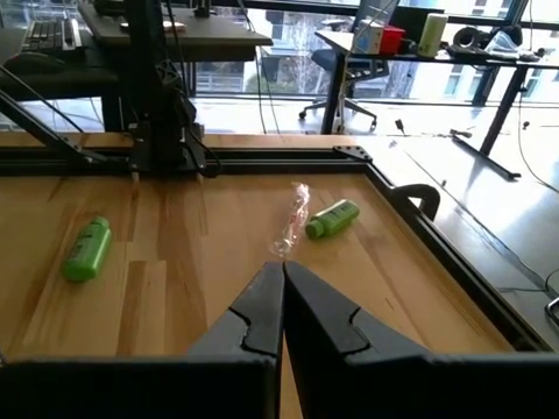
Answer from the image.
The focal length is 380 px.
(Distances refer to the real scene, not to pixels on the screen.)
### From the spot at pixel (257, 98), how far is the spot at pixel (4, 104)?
I'd say 3358 mm.

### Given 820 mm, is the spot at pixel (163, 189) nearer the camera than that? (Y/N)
Y.

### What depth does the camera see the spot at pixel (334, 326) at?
68 mm.

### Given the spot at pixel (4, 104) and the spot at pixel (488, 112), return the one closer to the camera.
Pretty sure it's the spot at pixel (4, 104).

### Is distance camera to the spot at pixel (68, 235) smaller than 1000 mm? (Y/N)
Y.

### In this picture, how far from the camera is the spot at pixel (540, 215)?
Close to 2493 mm.

